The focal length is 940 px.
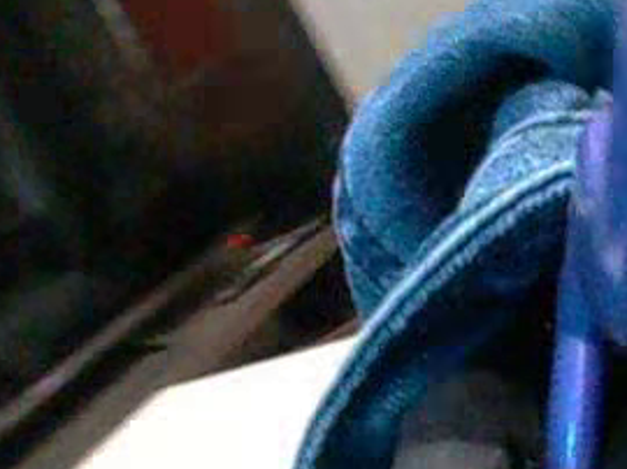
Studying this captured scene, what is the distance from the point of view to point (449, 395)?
8.3 cm

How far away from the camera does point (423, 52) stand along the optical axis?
0.378ft

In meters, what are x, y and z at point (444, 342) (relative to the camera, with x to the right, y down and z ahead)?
(0.012, 0.010, 0.087)

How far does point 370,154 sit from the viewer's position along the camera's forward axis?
0.119m

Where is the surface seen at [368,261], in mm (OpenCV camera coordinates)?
(7, 4, 126)

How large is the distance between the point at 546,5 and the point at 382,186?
30 mm

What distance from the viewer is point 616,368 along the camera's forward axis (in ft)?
0.252

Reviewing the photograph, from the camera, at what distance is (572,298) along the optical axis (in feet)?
0.252

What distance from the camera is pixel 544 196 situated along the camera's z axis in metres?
0.077

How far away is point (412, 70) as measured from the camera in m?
0.115

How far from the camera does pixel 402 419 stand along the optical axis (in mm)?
88

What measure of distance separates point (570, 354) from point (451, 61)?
0.150 ft

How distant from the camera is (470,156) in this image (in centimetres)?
11.5

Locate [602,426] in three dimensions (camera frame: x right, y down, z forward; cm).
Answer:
(2.3, 1.5, 7.2)

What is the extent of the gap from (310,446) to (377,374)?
0.014m
